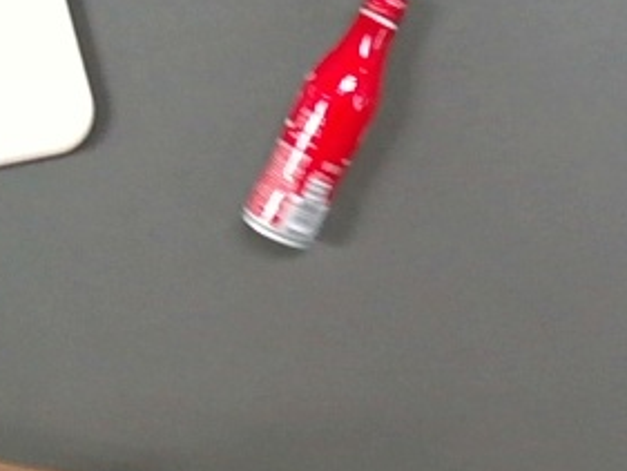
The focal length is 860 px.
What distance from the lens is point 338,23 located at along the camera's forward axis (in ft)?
2.06

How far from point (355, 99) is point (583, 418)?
300mm

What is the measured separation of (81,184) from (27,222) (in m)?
0.05

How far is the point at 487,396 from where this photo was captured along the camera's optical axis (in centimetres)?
65.1

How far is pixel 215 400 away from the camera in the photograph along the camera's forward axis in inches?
26.84

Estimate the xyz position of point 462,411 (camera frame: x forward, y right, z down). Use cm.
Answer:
(65.5, 11.7, 13.8)

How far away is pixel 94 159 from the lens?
26.27 inches

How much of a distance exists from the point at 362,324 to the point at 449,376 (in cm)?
7.8

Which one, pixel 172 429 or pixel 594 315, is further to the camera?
pixel 172 429

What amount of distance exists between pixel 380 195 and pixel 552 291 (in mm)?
148

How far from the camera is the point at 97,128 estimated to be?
0.66 meters

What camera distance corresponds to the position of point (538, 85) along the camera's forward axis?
2.014ft

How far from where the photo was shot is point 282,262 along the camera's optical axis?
658 millimetres

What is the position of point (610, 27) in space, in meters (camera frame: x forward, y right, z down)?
(0.602, 0.211, -0.148)

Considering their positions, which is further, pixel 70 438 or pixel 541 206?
pixel 70 438

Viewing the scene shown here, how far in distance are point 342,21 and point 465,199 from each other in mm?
154

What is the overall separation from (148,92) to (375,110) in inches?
6.47

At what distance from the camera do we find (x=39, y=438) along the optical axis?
2.320ft

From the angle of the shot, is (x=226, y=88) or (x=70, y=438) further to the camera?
(x=70, y=438)

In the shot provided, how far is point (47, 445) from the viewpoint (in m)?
0.71

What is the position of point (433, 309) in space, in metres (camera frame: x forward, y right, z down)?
(0.647, 0.092, 0.056)
